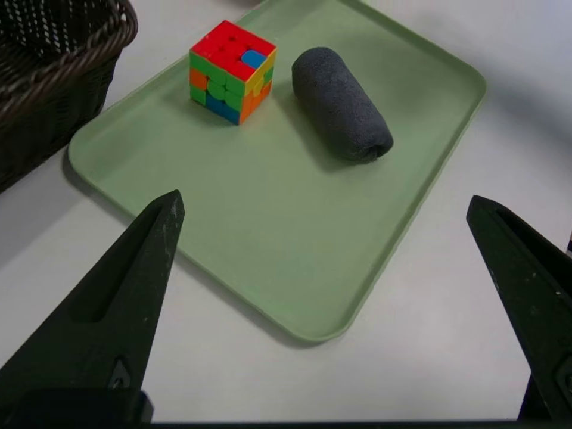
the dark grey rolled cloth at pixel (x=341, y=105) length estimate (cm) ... 12.0
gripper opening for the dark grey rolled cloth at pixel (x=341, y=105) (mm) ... 56
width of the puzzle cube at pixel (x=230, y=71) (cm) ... 8.3
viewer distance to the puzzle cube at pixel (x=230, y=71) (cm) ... 31.2
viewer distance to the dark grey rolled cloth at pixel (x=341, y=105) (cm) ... 33.5
